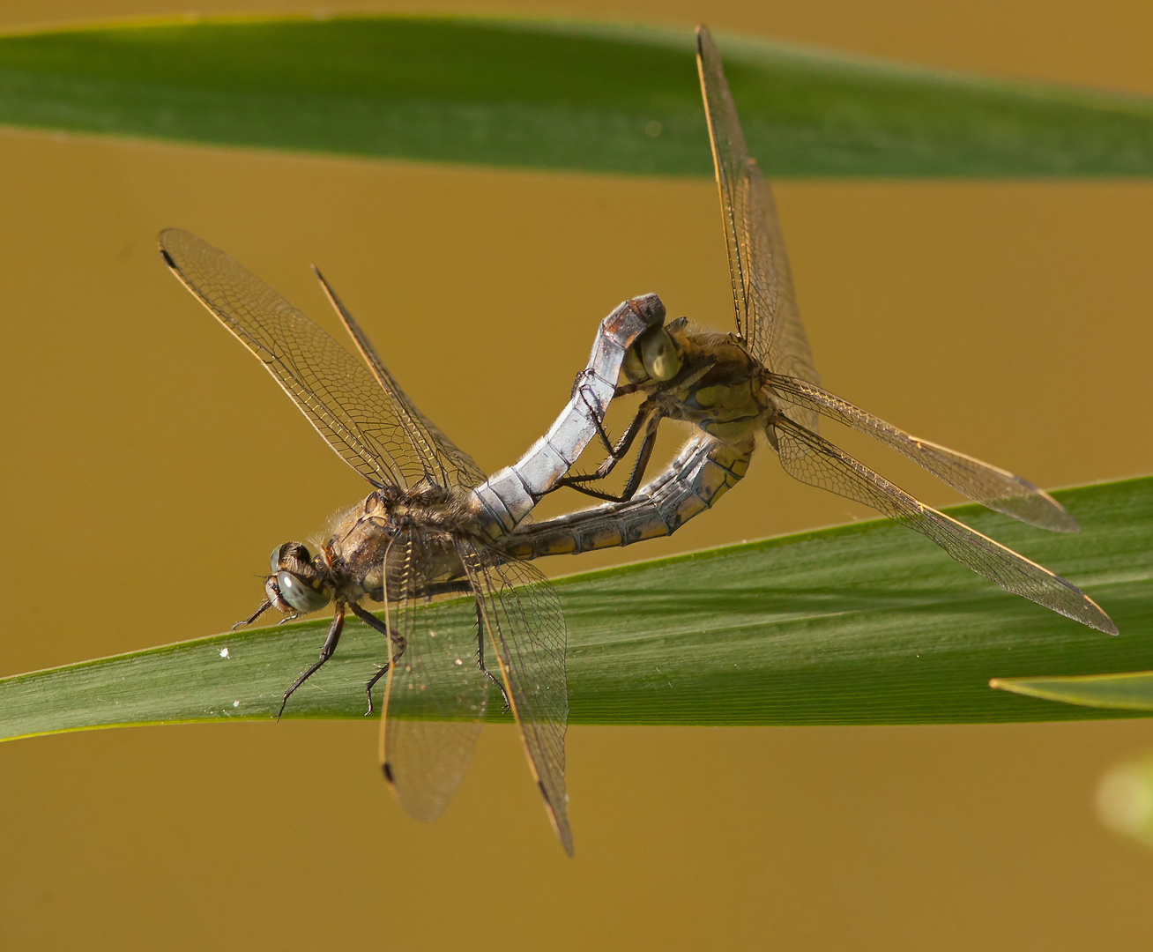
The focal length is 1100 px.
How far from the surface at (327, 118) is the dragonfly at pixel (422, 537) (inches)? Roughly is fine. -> 2 inches.
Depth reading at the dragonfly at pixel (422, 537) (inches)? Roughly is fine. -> 5 inches.
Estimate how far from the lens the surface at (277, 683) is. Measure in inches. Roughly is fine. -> 4 inches.
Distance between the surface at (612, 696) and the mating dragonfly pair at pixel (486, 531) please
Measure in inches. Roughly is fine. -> 1 inch.
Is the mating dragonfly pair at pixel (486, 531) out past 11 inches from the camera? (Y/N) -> N.
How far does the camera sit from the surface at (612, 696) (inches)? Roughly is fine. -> 4 inches.
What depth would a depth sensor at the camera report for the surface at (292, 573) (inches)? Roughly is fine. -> 5 inches.
